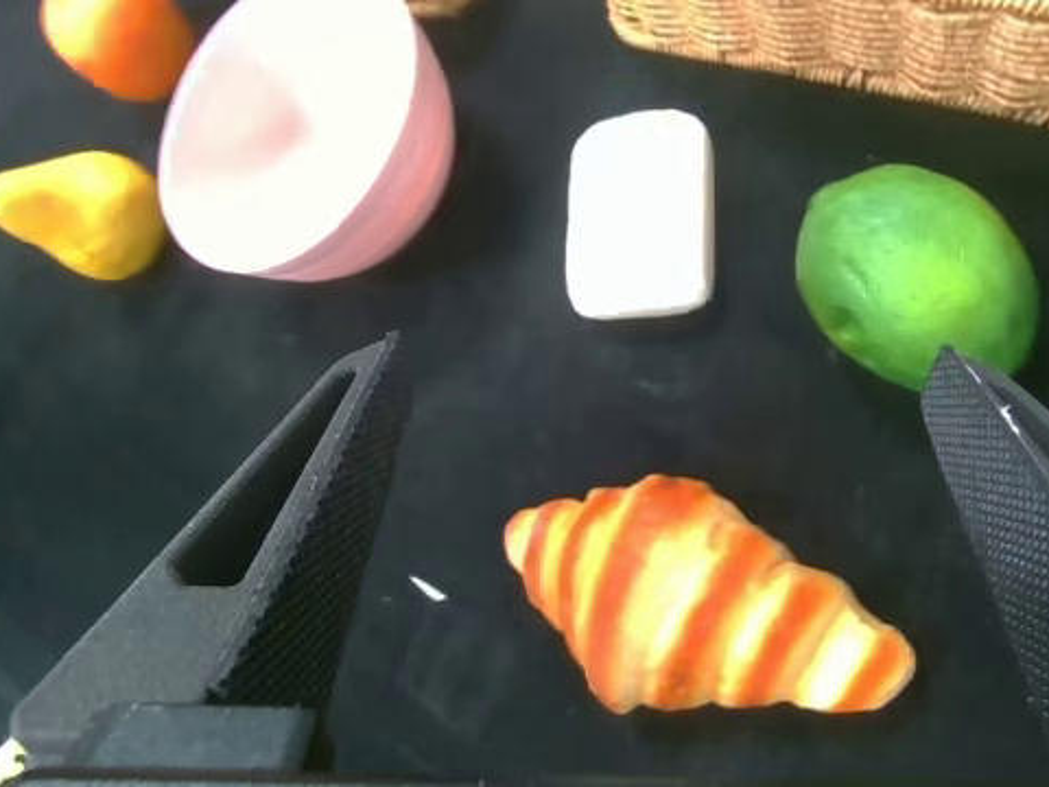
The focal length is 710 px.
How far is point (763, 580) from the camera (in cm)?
23.7
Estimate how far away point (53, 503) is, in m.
0.430
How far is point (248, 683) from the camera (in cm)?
7.1
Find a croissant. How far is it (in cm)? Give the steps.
Location: (698, 621)
Edges: (710, 490), (710, 702)
Size in the image = 702 - 490 = 212 px
True size ≈ 7.3 cm
Depth = focal length · true size / size in the image = 710 · 7.3 / 212 = 24.4 cm
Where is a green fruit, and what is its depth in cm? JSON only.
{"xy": [916, 283], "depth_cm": 20.7}
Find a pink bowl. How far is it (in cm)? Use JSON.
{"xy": [304, 156], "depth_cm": 37.6}
